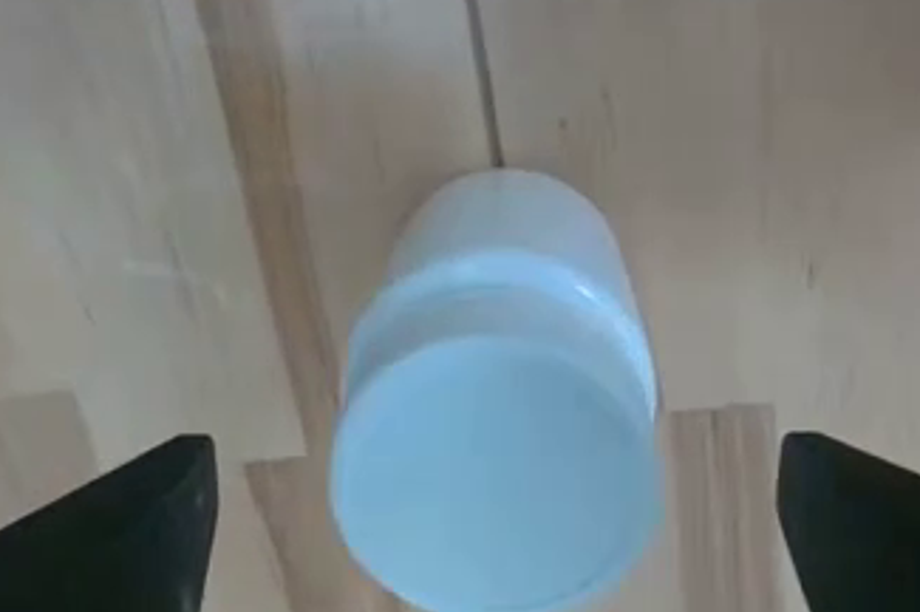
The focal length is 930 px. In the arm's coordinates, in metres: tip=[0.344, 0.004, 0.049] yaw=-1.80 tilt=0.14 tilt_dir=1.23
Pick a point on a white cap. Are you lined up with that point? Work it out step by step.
White cap: at (491, 400)
Going straight down, the gripper lands at: (523, 482)
Offset right in the picture ≈ -0.004 m
Offset up in the picture ≈ 0.016 m
Picture right, in the arm's axes = (cos(yaw), sin(yaw)) = (cos(-1.80), sin(-1.80)) = (-0.227, -0.974)
Picture up, in the arm's axes = (-sin(yaw), cos(yaw)) = (0.974, -0.227)
Move = offset right · picture right + offset up · picture up = -0.004 · (-0.227, -0.974) + 0.016 · (0.974, -0.227) = (0.016, 0.000) m
Goal = tip + move = (0.344, 0.004) + (0.016, 0.000) = (0.360, 0.004) m
Length of the move = √(0.016² + 0.000²) = 0.016 m
Lined up (within 0.02 m)? 0.016 < 0.02, so yes
